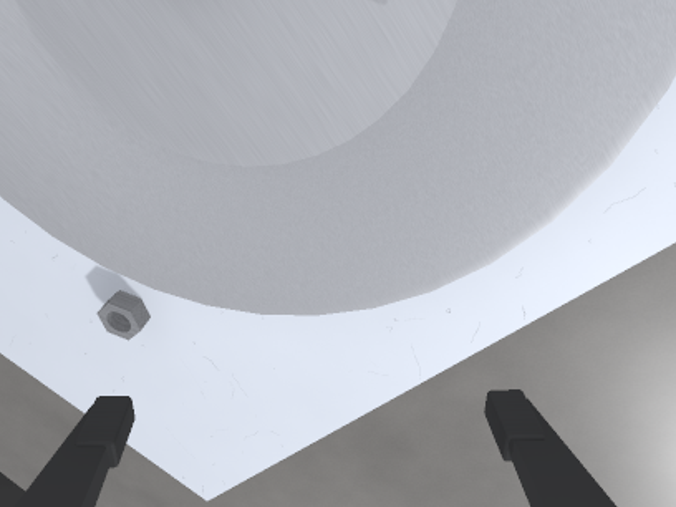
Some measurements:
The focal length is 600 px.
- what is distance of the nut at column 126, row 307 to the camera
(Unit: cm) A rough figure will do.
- 22 cm
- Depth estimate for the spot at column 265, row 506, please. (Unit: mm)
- 293 mm
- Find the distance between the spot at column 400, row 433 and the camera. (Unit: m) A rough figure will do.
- 0.24 m
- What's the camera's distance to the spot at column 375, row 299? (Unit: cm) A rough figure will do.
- 18 cm
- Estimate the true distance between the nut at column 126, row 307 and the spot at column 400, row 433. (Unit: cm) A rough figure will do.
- 12 cm
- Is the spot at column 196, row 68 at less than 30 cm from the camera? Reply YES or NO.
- YES
